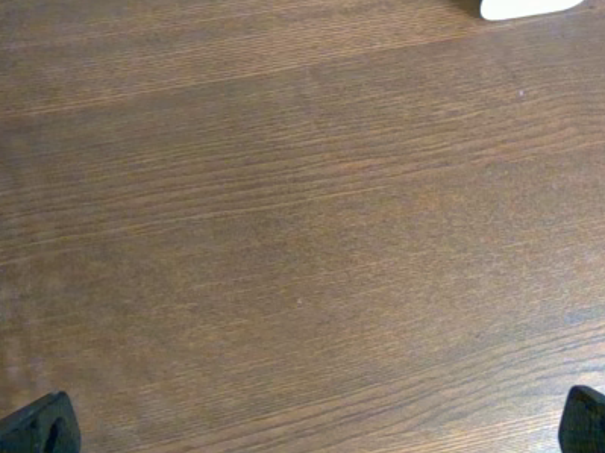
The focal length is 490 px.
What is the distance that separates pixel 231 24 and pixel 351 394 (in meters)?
0.292

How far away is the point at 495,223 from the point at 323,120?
0.148 meters

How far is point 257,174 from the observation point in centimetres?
36.5

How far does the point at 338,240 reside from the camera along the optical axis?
354 mm

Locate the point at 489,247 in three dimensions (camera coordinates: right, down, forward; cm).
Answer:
(13.5, 1.5, 35.1)

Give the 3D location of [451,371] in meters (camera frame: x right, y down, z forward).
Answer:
(0.103, 0.101, 0.333)

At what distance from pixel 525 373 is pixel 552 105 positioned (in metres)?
0.203

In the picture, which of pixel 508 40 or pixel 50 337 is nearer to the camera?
pixel 50 337

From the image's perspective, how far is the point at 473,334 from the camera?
0.338 meters

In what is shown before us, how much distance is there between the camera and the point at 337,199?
360mm

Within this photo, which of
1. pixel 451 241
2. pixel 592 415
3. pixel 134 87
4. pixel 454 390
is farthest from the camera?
pixel 134 87

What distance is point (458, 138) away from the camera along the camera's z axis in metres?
0.368

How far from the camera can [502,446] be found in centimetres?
32.2

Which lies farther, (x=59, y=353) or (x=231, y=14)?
(x=231, y=14)

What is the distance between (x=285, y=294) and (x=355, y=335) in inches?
2.22

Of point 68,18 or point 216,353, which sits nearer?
point 216,353

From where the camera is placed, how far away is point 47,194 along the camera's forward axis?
1.197 feet

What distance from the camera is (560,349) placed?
33.5 cm

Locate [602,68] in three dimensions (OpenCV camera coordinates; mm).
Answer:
(236, -124, 378)

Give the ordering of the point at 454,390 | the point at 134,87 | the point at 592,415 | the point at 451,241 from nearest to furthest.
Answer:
the point at 592,415
the point at 454,390
the point at 451,241
the point at 134,87

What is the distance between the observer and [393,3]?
392 millimetres

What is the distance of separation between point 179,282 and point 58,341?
0.092m

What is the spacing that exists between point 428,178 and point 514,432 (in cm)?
18.8
